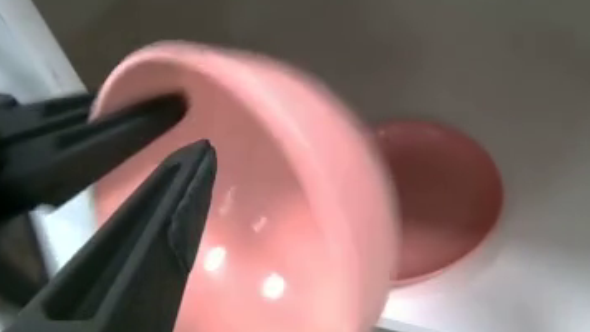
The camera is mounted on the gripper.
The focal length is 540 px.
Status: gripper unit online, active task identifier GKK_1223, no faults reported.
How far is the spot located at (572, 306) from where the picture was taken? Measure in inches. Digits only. 12.7
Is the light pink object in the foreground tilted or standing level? Tilted
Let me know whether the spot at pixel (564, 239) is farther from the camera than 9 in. Yes.
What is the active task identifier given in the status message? GKK_1223
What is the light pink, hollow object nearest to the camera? A bowl
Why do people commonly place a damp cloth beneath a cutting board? A damp cloth keeps the cutting board from sliding while food is being cut.
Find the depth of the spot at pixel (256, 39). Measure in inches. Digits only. 24.1
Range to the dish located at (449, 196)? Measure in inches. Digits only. 15.2
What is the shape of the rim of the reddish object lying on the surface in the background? The rim of the reddish object is round.
